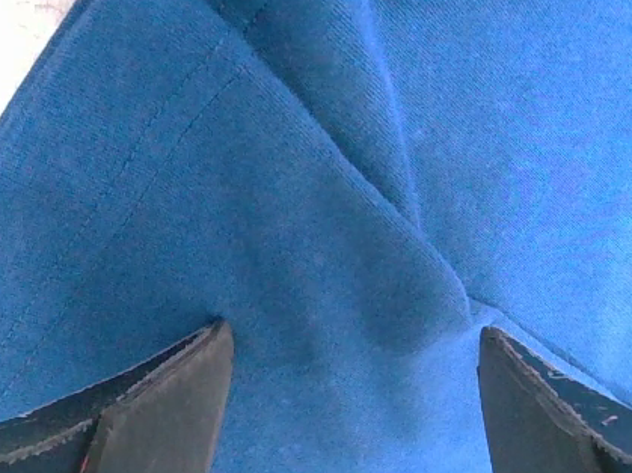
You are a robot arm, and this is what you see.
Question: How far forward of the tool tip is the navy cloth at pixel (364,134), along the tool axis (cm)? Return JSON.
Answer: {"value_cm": 3}

